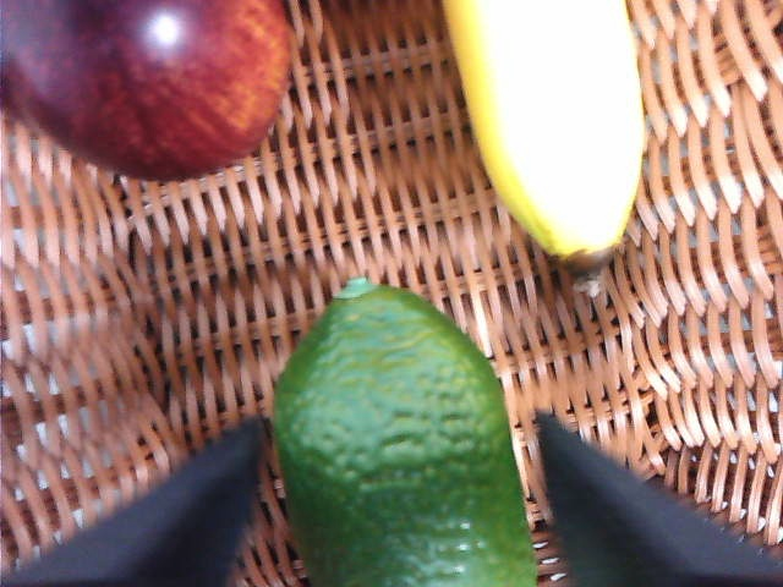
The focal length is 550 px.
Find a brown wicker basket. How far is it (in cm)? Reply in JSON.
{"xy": [159, 302], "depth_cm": 15.5}
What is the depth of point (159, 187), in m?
0.155
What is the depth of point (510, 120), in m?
0.124
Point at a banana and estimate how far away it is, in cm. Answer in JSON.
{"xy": [547, 66], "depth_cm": 12.0}
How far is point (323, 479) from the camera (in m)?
0.105
